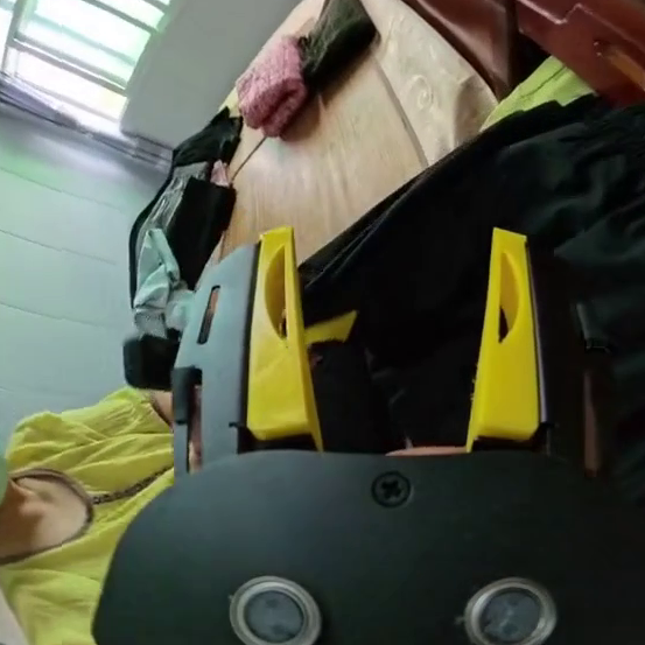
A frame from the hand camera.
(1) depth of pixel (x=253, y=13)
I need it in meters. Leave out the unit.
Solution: 2.001
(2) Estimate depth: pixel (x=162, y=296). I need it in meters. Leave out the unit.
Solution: 1.437
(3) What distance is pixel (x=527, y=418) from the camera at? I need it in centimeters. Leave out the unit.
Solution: 6.0
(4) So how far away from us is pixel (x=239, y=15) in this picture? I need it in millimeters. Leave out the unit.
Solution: 2007
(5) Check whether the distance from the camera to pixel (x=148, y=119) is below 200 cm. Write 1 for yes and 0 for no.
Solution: 0
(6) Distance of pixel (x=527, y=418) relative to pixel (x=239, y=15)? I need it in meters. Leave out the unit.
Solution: 3.387
